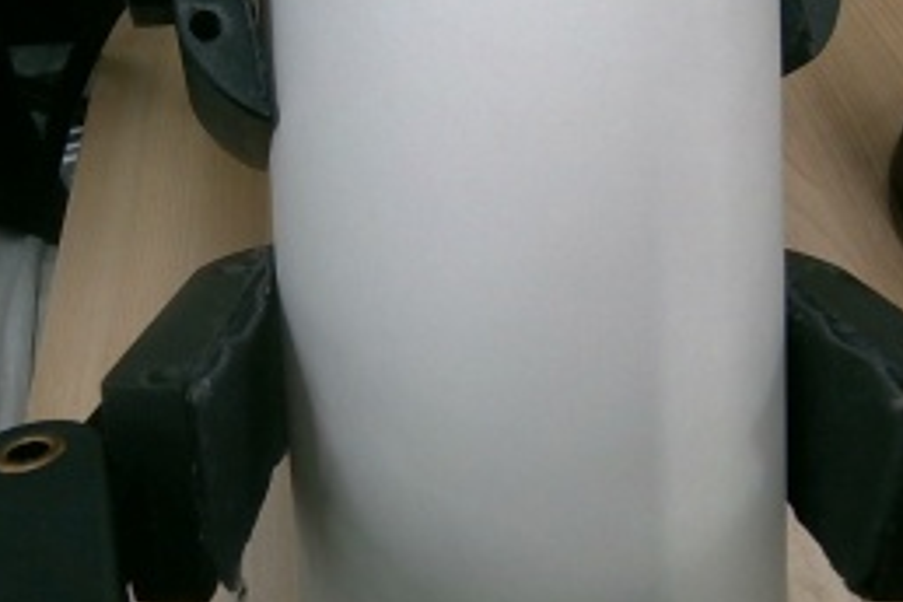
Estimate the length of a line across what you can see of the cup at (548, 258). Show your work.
True size ≈ 5.3 cm
Edges: (278, 261), (782, 256)
Size in pixels = √((782 - 278)² + (261 - 256)²) = 504 px
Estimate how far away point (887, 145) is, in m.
0.239
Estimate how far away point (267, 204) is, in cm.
27.2
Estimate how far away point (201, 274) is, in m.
0.088
